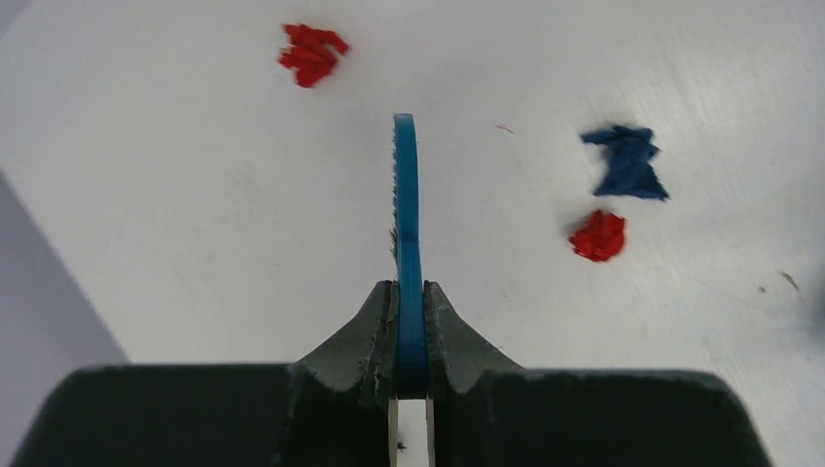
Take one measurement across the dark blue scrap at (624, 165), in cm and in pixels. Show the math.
Actual size ≈ 4.8 cm
Endpoints: (615, 125), (631, 194)
Apparent size = √((631 - 615)² + (194 - 125)²) = 71 px
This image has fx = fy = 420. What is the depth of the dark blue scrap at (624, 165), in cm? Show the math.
Depth = focal length · actual size / apparent size = 420 · 4.8 / 71 = 28.4 cm
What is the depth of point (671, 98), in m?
0.265
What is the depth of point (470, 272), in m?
0.335
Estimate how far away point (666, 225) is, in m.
0.289
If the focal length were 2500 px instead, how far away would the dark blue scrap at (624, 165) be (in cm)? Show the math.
Depth = focal length · actual size / apparent size = 2500 · 4.8 / 71 = 169.0 cm
